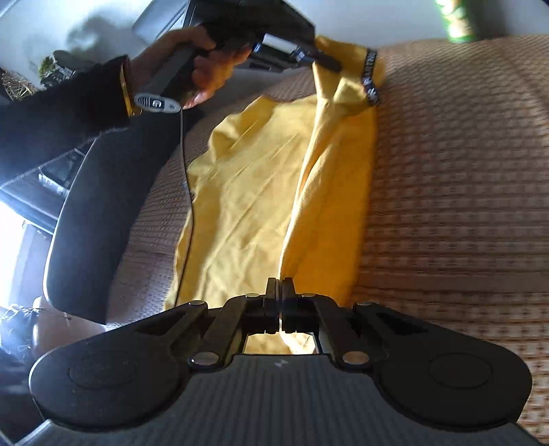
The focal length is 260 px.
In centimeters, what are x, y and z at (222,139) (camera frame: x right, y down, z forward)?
(-10.6, -16.9, 43.2)

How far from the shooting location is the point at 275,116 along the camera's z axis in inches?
15.14

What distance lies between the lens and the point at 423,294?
0.169 m

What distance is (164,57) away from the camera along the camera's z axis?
18.4 centimetres

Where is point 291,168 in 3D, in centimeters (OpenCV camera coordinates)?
(1.3, -8.1, 31.4)

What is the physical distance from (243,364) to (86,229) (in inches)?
27.82

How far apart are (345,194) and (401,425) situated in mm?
214

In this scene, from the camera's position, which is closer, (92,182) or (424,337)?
(424,337)

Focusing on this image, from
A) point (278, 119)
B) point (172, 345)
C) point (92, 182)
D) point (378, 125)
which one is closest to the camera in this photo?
point (172, 345)

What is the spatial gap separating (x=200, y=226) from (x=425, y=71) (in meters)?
0.402

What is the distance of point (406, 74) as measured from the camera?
27.0 cm

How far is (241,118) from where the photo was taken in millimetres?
416

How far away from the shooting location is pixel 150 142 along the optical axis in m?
0.672

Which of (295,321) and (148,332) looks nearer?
(148,332)

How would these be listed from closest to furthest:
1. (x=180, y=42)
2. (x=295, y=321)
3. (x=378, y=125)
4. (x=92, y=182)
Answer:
(x=295, y=321), (x=180, y=42), (x=378, y=125), (x=92, y=182)

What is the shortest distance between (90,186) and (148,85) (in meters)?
0.555

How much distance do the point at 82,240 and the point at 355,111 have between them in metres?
0.689

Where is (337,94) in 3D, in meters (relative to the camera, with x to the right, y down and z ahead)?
(0.063, -0.155, 0.253)

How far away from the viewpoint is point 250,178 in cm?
35.5

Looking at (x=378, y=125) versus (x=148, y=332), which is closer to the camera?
(x=148, y=332)

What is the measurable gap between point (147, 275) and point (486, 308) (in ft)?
1.742

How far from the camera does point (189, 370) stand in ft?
0.177

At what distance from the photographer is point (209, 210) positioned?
38.8 cm
